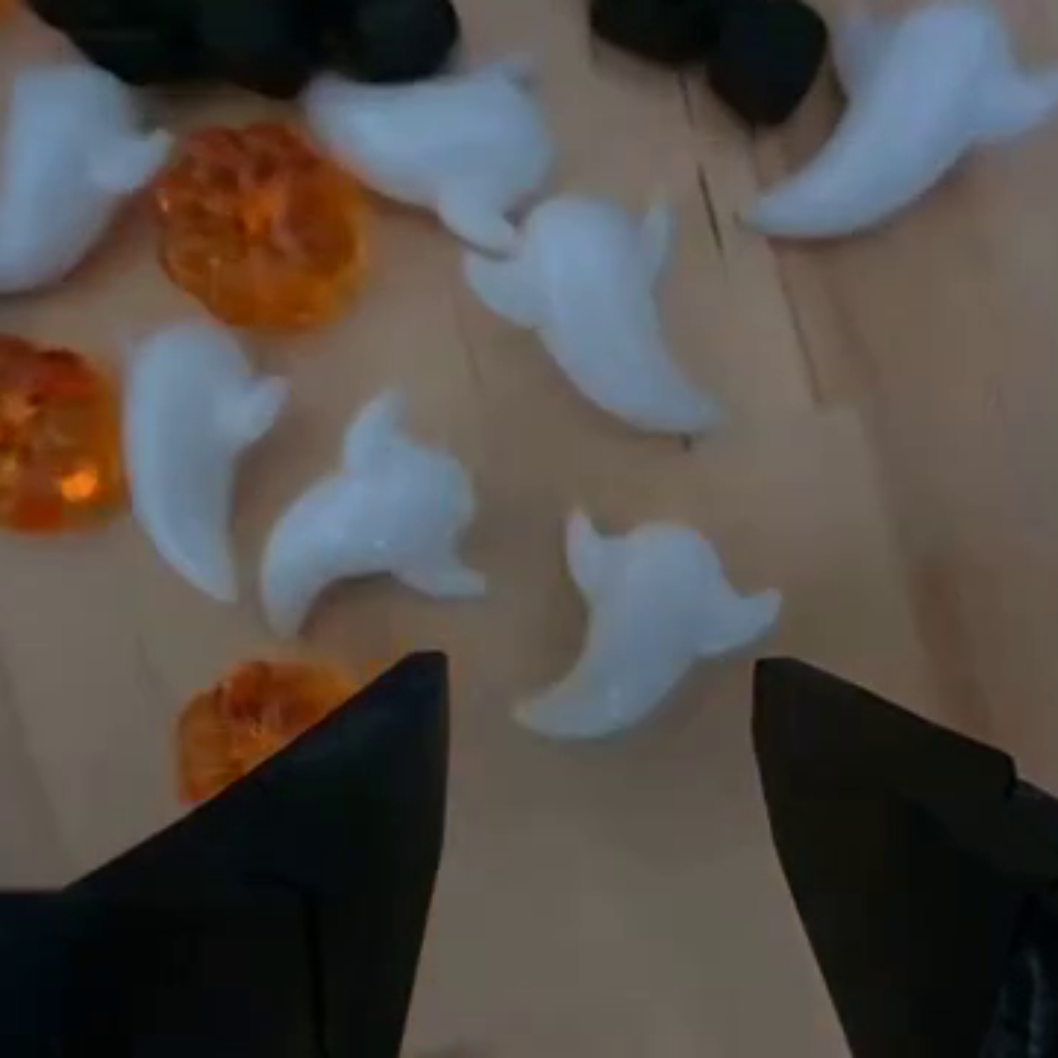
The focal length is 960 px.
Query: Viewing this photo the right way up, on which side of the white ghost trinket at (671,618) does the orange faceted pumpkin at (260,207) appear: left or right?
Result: Left.
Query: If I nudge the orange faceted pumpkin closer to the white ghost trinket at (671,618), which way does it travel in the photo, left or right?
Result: Right.
